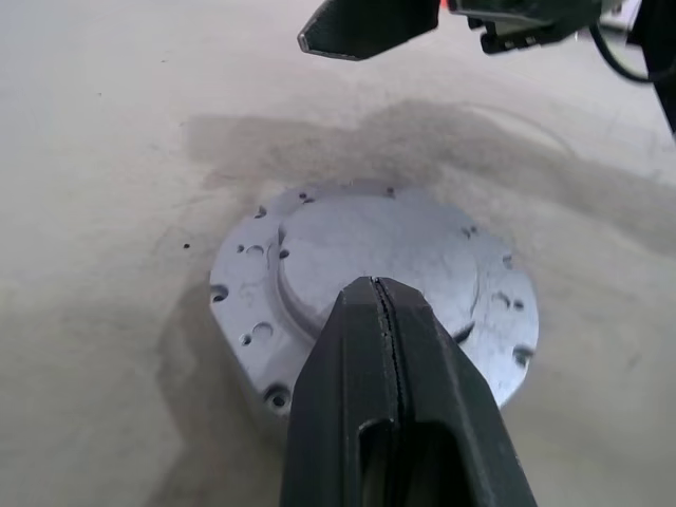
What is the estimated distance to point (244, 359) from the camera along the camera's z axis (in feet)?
0.330

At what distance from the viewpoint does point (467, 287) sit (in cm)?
11.6

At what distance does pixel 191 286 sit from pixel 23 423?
5.4 cm

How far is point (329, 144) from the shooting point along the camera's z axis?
20.6 centimetres

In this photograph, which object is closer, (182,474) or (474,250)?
(182,474)

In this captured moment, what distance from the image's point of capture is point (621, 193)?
0.691ft

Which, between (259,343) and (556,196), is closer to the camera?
(259,343)

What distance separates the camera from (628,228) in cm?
19.0

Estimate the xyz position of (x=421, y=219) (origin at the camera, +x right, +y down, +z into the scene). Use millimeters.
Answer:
(27, -12, 133)

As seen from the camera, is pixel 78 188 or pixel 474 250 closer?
pixel 474 250

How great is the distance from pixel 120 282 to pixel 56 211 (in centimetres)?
4.5

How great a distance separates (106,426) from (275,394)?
0.046 m

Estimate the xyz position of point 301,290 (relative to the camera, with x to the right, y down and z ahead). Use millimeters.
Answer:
(-10, 9, 109)

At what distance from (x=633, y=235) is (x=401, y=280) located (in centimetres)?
14.0

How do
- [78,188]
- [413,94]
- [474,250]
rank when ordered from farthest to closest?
[413,94] > [78,188] > [474,250]

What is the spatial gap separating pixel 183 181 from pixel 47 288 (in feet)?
0.217

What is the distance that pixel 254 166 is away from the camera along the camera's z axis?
0.609ft

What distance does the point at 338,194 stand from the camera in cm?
14.2

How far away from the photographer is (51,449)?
9.7cm

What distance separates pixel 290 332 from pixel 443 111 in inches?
7.43

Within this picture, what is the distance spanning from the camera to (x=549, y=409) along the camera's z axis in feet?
0.386

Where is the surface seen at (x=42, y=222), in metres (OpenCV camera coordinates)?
(-0.105, -0.012, 0.146)

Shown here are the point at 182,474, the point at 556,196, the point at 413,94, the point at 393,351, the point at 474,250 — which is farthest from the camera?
the point at 413,94
